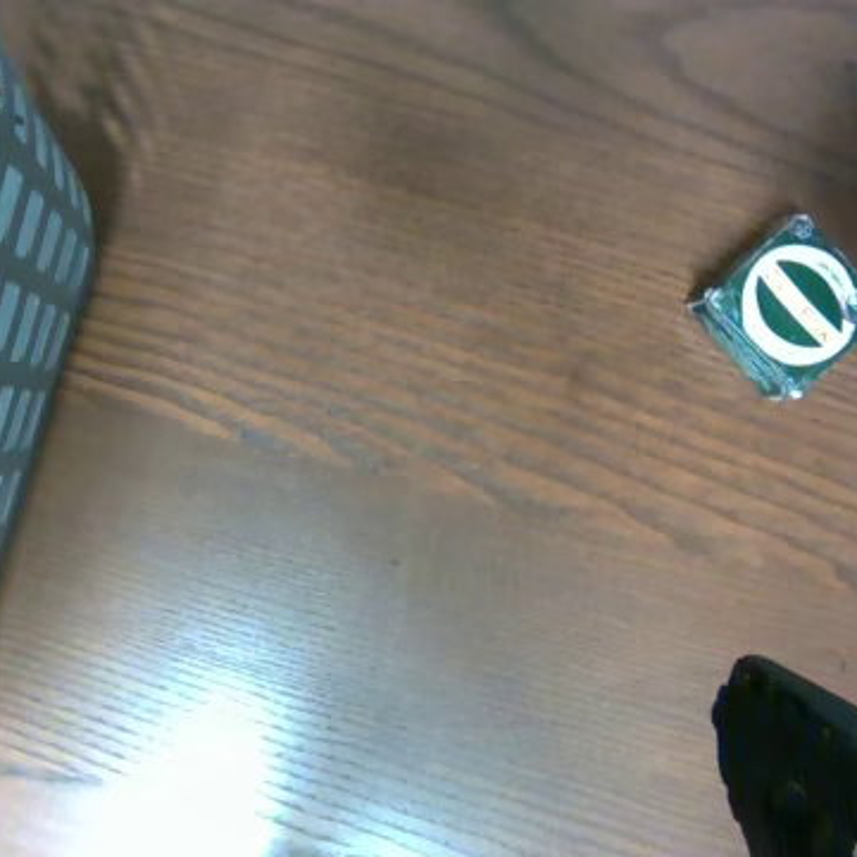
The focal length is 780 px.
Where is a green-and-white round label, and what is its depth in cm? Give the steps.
Location: (798, 286)
Endpoints: (797, 246), (797, 365)
Apparent span = 365 - 246 = 119 px
Real span ≈ 5.2 cm
Distance = focal length · real span / apparent span = 780 · 5.2 / 119 = 34.1 cm
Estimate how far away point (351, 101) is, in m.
0.389
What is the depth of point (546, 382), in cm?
38.1
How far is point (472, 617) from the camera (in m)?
0.377
